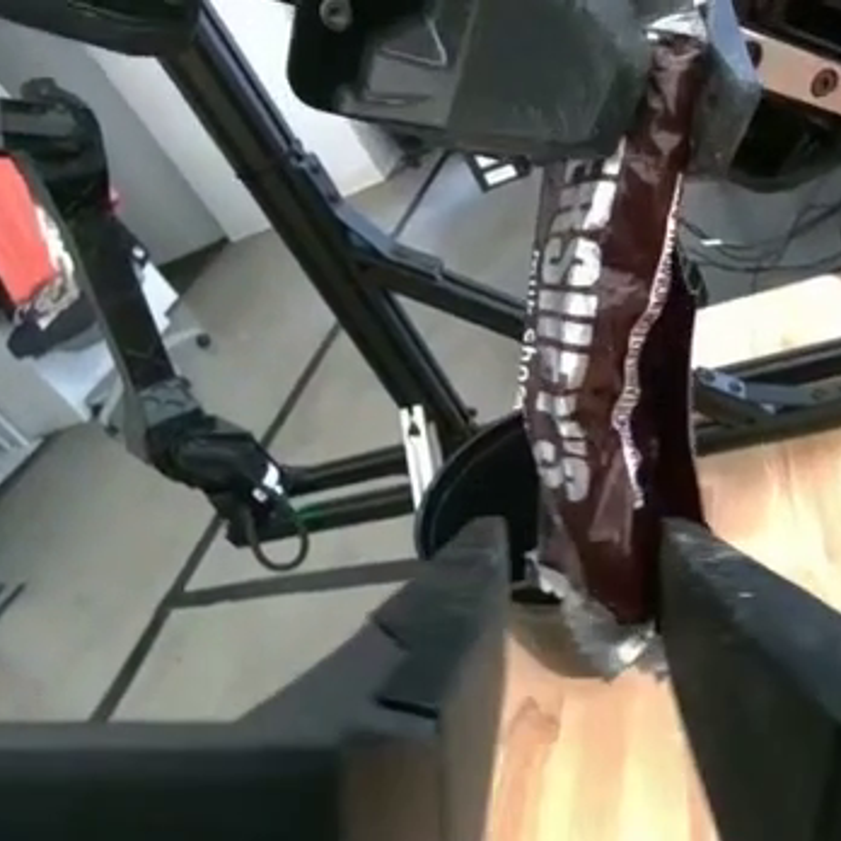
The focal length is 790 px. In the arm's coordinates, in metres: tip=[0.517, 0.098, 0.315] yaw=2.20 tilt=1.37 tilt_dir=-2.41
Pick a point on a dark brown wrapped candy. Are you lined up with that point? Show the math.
Dark brown wrapped candy: at (602, 363)
Going straight down, the gripper lands at: (601, 563)
Offset right in the image ~ 0.011 m
Offset up in the image ~ 0.010 m
Image right, in the arm's axes = (cos(yaw), sin(yaw)) = (cos(2.20), sin(2.20)) = (-0.589, 0.808)
Image up, in the arm's axes = (-sin(yaw), cos(yaw)) = (-0.808, -0.589)
Move = offset right * image right + offset up * image up = 0.011 * (-0.589, 0.808) + 0.010 * (-0.808, -0.589) = (-0.015, 0.003) m
Goal = tip + move = (0.517, 0.098) + (-0.015, 0.003) = (0.502, 0.101) m
Distance to move = sqrt((-0.015)**2 + 0.003**2) = 0.015 m
Lined up (within 0.02 m)? 0.015 < 0.02, so yes
